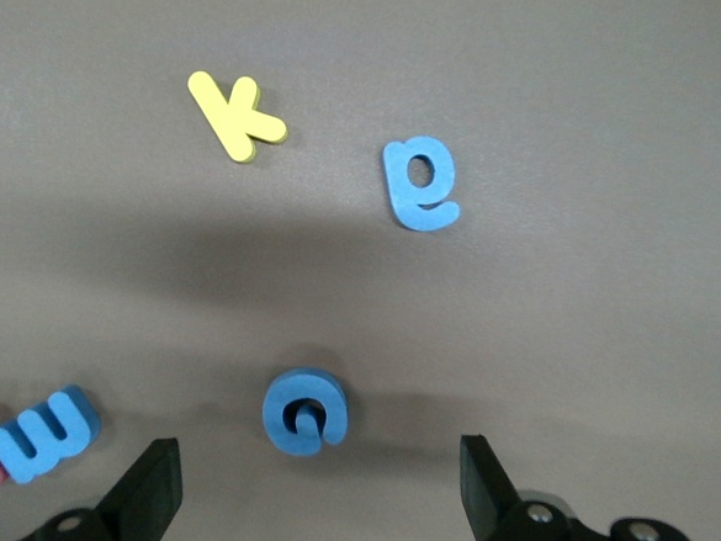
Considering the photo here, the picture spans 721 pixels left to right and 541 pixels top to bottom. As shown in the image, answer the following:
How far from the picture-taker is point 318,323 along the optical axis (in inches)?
7.09

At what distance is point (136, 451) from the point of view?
184 millimetres

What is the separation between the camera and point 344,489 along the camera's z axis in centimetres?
18.9

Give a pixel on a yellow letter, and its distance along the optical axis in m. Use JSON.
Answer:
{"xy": [237, 116], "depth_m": 0.163}

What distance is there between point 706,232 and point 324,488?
17.6cm

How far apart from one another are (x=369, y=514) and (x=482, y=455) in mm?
80

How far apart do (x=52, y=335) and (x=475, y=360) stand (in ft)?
0.529

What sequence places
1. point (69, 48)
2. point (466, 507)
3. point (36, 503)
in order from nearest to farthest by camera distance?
1. point (466, 507)
2. point (69, 48)
3. point (36, 503)

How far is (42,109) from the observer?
0.549 ft

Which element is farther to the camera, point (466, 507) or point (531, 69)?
point (531, 69)

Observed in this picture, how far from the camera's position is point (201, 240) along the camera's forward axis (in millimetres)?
175

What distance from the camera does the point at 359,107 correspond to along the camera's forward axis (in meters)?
0.171

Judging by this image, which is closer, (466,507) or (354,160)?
(466,507)

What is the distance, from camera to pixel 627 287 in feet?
0.595

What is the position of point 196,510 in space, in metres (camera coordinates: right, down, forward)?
(-0.065, 0.096, 0.188)

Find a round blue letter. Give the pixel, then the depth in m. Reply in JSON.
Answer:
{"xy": [306, 412], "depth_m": 0.177}

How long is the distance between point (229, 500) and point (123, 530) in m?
0.081

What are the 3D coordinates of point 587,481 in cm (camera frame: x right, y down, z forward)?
(9.1, 8.4, 19.0)

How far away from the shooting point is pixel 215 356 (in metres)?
0.180
